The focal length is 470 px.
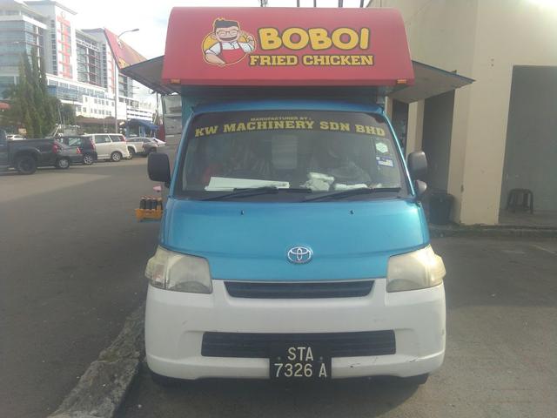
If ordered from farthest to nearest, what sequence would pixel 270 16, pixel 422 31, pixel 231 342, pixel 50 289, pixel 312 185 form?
pixel 422 31
pixel 50 289
pixel 270 16
pixel 312 185
pixel 231 342

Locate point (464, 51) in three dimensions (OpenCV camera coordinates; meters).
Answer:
(3.48, -2.95, 8.85)

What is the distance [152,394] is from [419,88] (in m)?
4.41

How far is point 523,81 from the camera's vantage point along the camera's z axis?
418 inches

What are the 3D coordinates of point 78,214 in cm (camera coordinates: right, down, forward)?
(-459, 13, 1084)

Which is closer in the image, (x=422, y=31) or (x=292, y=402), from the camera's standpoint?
(x=292, y=402)

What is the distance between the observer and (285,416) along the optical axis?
310 centimetres

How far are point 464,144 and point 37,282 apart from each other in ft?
24.0

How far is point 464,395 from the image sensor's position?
3.37 m

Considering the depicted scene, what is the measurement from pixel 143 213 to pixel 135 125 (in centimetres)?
5380

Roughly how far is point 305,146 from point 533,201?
29.1ft

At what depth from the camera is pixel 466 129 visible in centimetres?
865

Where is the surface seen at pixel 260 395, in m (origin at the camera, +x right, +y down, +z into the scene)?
(-0.13, 1.32, 3.33)

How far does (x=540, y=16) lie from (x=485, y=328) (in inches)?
257

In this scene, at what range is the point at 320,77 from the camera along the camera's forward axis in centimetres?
402

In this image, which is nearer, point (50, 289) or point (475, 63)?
point (50, 289)

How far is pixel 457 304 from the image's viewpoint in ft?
17.0

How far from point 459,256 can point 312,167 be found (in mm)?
4459

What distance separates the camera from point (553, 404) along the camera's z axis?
3262 millimetres

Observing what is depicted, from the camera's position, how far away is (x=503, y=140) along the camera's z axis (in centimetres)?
857

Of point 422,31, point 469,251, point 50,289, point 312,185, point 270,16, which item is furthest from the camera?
point 422,31

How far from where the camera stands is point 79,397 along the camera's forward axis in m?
3.20

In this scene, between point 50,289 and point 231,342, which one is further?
point 50,289
